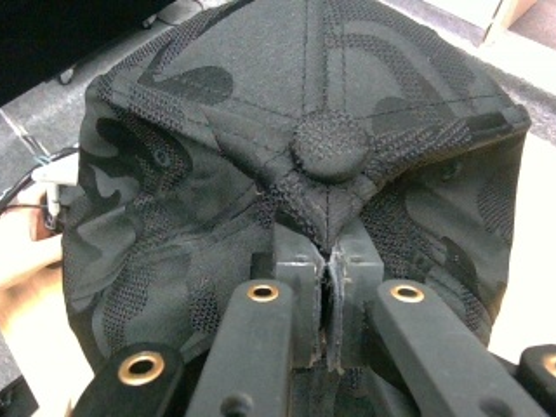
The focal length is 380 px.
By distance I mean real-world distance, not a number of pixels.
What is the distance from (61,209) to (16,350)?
0.168 meters

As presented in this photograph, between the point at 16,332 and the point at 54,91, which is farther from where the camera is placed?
the point at 54,91

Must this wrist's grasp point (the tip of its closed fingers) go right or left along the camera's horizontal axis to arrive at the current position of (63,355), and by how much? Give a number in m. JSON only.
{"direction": "left", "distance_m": 0.224}

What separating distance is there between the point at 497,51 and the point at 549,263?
1280 mm

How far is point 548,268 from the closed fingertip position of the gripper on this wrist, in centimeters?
39.2

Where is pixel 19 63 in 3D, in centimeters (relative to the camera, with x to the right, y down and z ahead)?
(-85.3, -48.0, 124.2)

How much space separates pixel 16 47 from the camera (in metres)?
1.202

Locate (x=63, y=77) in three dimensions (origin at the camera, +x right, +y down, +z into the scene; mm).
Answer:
(-834, -511, 1462)

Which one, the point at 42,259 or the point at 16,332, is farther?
the point at 16,332

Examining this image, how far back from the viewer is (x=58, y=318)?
39.6 centimetres

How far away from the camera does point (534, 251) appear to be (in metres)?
0.400

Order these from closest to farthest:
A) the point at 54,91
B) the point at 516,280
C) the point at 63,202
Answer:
the point at 63,202, the point at 516,280, the point at 54,91

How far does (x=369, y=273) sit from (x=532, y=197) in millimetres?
449

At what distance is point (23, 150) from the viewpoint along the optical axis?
1.343 metres

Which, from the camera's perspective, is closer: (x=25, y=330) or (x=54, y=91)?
(x=25, y=330)

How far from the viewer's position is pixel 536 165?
45.2 centimetres

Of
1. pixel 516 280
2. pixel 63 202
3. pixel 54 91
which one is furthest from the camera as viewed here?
pixel 54 91

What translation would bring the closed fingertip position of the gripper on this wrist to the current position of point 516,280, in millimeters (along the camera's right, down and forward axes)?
(237, 68, 273)

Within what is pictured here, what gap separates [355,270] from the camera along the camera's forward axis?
0.077 meters

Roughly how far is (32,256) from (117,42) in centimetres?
155.1

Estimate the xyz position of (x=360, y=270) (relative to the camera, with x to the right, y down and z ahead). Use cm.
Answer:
(1.7, 1.3, 7.7)

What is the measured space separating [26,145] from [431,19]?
62.88 inches

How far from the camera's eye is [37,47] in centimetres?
125.3

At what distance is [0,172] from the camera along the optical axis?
1297mm

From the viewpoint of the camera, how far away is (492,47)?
138.5cm

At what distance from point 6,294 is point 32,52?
1161 millimetres

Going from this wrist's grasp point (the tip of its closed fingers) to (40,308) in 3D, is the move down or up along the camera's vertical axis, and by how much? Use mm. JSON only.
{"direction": "down", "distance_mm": 101}
